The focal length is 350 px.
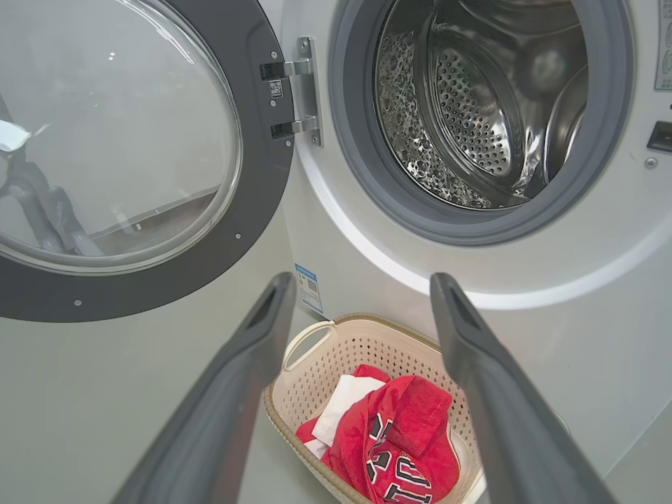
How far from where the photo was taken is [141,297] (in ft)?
1.40

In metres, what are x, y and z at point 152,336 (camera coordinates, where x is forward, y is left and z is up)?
(0.764, 0.410, -0.189)

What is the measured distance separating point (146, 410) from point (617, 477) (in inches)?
29.85

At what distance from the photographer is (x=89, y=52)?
33.3 cm

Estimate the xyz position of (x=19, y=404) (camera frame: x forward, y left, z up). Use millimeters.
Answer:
(625, 600, -287)

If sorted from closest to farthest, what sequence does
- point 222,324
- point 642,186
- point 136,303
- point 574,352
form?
point 642,186
point 574,352
point 136,303
point 222,324

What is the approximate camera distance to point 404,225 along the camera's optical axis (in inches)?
17.91

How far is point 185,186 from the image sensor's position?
41.5 cm

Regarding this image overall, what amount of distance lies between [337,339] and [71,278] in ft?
1.16

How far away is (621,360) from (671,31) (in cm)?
28.0

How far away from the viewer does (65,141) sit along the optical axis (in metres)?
0.34

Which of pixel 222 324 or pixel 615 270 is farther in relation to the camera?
pixel 222 324

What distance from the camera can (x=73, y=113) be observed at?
0.34 meters

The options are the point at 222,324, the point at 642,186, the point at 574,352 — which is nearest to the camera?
the point at 642,186

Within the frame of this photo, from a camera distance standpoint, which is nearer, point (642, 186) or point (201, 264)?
point (642, 186)

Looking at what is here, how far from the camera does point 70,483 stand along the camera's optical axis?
1.613 ft

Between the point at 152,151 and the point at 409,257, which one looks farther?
the point at 409,257

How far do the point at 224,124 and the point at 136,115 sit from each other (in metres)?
0.09

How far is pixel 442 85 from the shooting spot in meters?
0.69

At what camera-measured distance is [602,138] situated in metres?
0.27

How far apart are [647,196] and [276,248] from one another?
32.39 inches

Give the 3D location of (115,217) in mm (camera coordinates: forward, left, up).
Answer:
(382, 240, 37)

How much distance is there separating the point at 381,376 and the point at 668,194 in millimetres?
424
